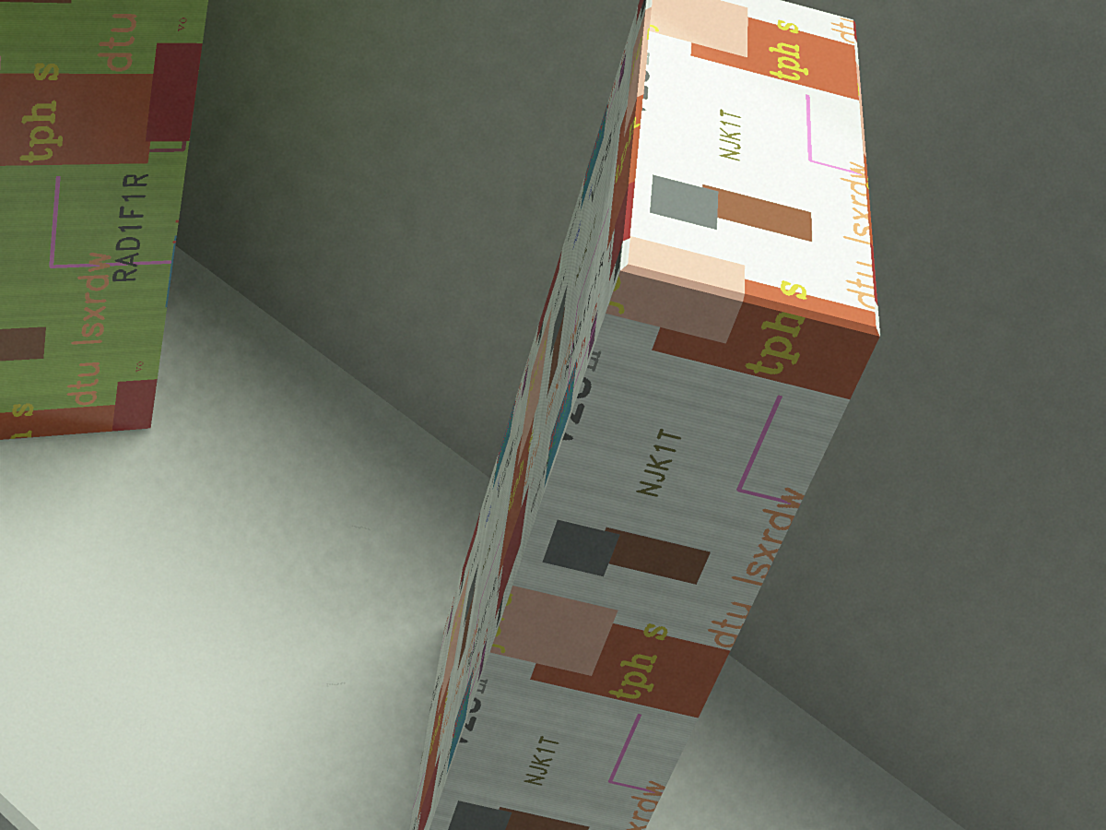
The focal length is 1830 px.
[request] quick q: the point at column 684, row 485 under 10 centimetres from the cam?
[reply] no
[request] Tell me how far into the scene the point at column 1061, row 202 sits, measured from the camera. Use cm.
[reply] about 33.6 centimetres
[request] Of the two, the point at column 509, row 735 and the point at column 958, row 759, which is closest to the camera?
[reply] the point at column 509, row 735
[request] Camera-to-point at column 505, row 130 range in cm?
[reply] about 41.0 centimetres
